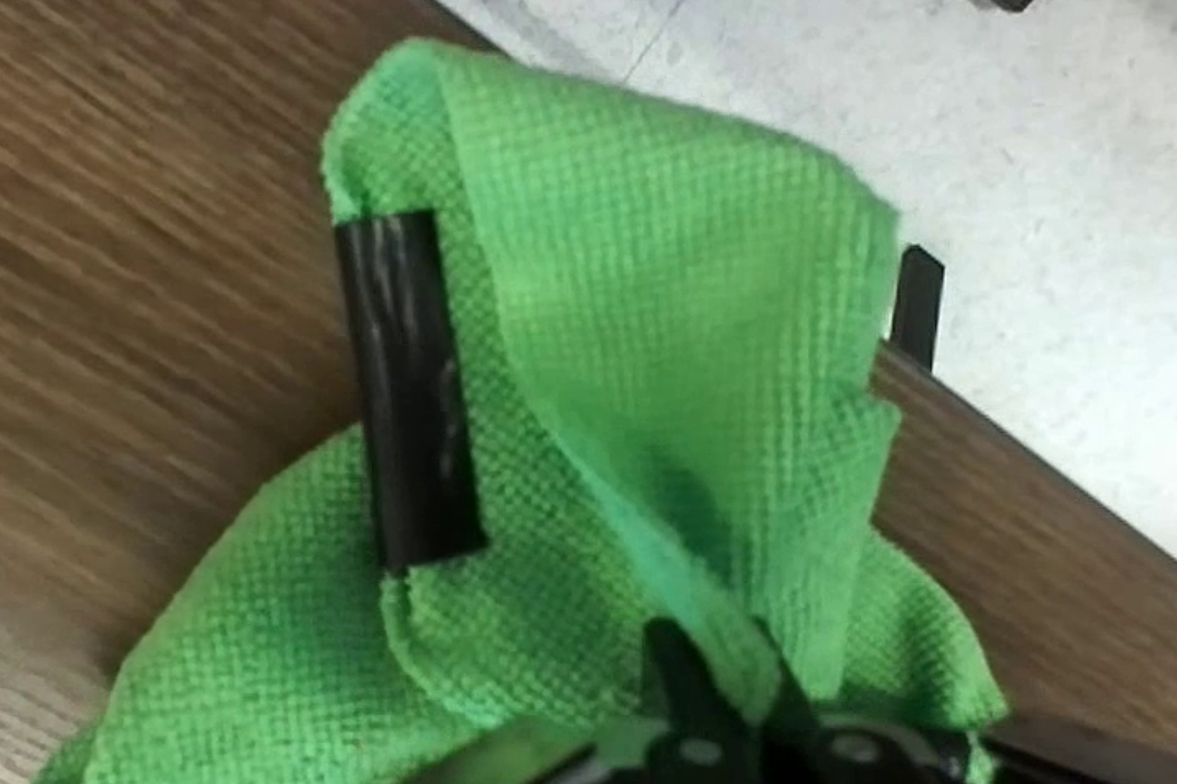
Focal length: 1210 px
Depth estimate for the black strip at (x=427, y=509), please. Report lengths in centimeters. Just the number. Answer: 18.1
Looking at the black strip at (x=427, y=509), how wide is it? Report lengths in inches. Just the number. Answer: 0.6
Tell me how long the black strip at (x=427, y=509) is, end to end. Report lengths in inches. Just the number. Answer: 2.0
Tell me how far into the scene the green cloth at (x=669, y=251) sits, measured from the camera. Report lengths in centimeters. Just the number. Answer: 16.7
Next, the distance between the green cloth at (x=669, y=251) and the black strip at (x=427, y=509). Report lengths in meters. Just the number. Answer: 0.051
